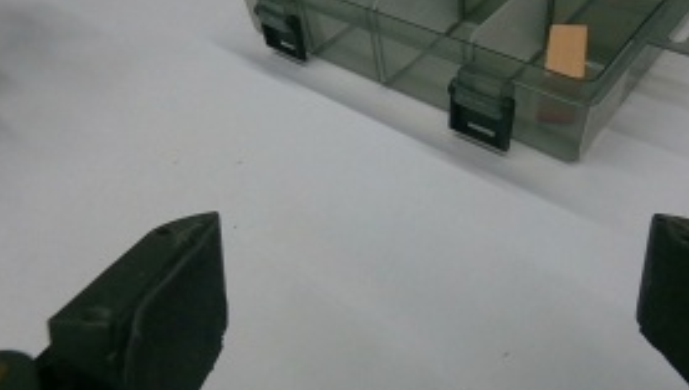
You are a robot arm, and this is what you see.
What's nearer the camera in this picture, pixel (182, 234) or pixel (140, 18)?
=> pixel (182, 234)
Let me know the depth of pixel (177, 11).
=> 0.340 m
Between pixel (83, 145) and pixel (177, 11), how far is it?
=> 0.117 m
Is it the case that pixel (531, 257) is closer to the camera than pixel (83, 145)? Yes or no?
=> yes
